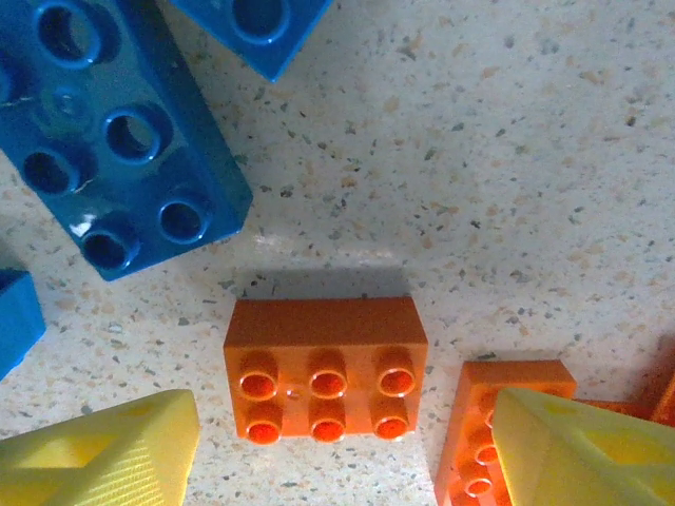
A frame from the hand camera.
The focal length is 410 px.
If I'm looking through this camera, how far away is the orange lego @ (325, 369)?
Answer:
Around 9.4 centimeters.
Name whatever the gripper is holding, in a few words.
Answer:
Nothing; the gripper is open.
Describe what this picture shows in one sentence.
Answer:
Blue and orange toy building bricks lie on a pale speckled surface, with two yellow gripper fingers visible at the bottom corners.
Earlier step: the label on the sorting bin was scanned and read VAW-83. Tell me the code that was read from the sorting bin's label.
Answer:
The label on the sorting bin read VAW-83.
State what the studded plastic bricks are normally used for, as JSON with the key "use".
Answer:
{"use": "building toy structures by snapping pieces together"}
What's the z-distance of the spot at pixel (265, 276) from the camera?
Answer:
Around 10.7 centimeters.
